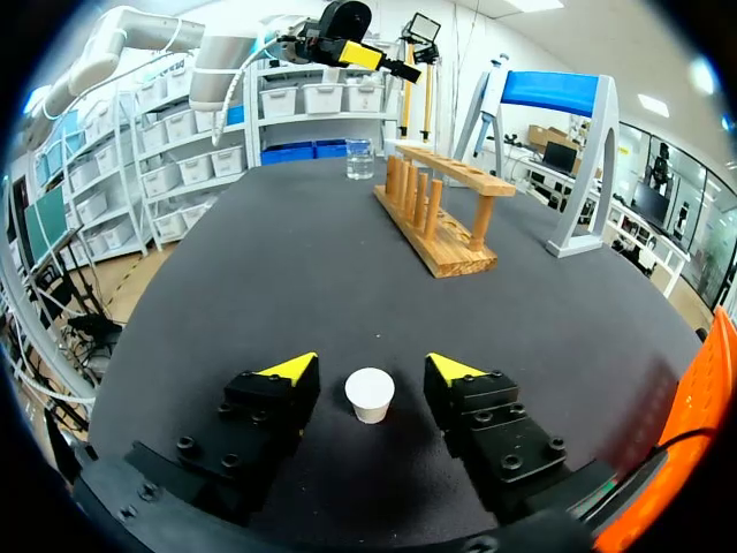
I'm checking: point column 500, row 121 further than 20 cm from the camera? Write 1 for yes and 0 for no.

1

Work out which of the small white stopper seen at column 369, row 395 and point column 232, row 201 is closer to the camera.

the small white stopper seen at column 369, row 395

From the camera, how far is point column 354, row 296, in centimeters?

approx. 18.3 cm

Please tell me whether point column 198, row 217 or point column 326, row 136 is farther from the camera.

point column 326, row 136

